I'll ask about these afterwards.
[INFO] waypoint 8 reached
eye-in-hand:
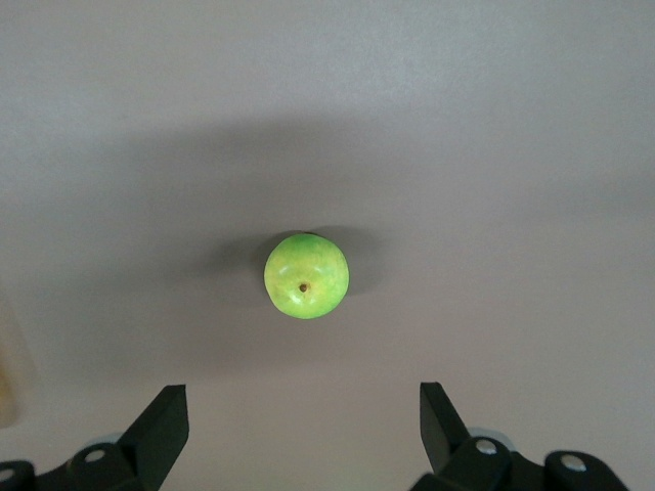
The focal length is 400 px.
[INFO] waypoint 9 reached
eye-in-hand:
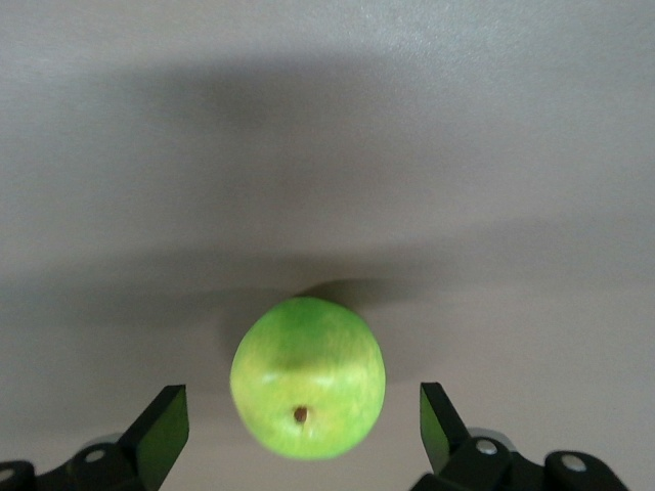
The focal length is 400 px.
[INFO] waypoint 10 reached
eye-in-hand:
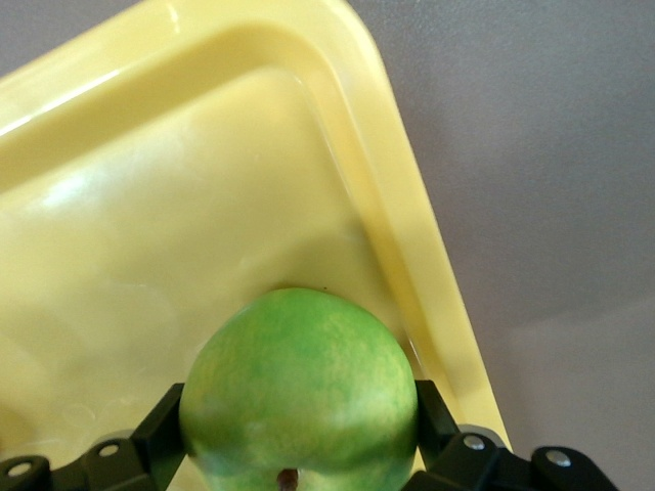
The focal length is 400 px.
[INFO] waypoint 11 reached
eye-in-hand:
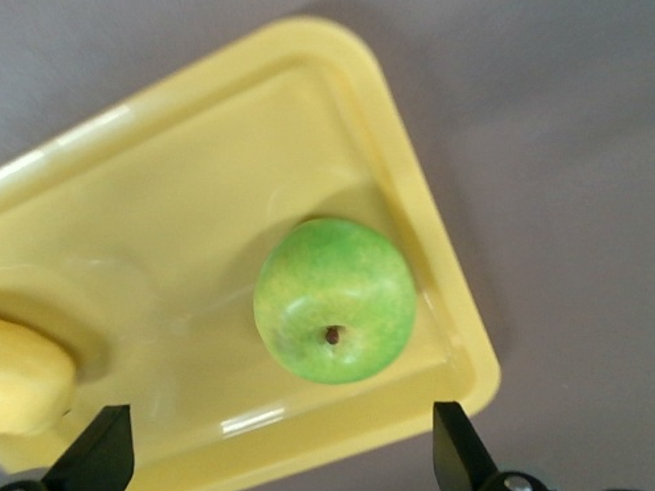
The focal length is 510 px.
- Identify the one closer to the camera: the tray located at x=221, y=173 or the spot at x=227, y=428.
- The tray located at x=221, y=173
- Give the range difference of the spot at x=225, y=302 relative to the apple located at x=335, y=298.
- 0.082 metres
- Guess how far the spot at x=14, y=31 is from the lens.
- 0.233 metres
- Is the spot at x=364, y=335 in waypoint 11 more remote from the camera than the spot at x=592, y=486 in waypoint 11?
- No
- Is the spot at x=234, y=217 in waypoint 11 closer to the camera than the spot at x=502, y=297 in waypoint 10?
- No
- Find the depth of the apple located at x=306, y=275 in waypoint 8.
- 0.364 metres
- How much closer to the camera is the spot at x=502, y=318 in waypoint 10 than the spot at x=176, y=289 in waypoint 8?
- 0.267 metres
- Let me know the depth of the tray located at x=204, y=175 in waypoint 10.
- 0.144 metres
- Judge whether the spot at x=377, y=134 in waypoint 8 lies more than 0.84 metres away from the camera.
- No
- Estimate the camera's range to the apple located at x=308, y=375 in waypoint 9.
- 0.182 metres
